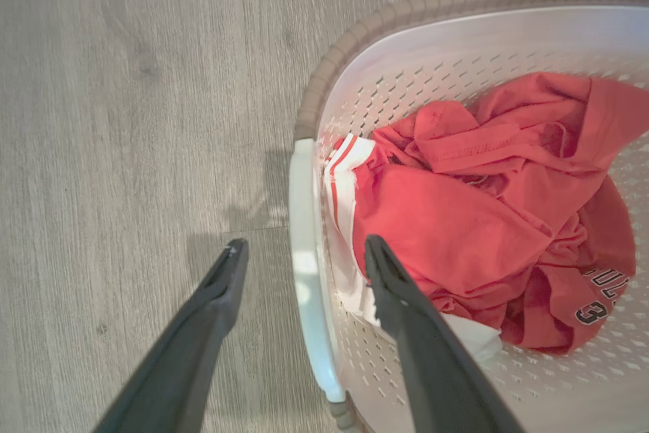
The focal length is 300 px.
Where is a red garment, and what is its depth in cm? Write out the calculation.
Position in the image: (488, 199)
Endpoints: (474, 319), (524, 75)
Apparent span = √((524 − 474)² + (319 − 75)²) = 249 px
Real span ≈ 19.4 cm
Depth = focal length × real span / apparent span = 300 × 19.4 / 249 = 23.4 cm
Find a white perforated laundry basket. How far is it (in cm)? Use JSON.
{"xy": [432, 50], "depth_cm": 17.4}
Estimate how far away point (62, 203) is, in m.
0.29
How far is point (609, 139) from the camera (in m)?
0.21
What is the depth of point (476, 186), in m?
0.23
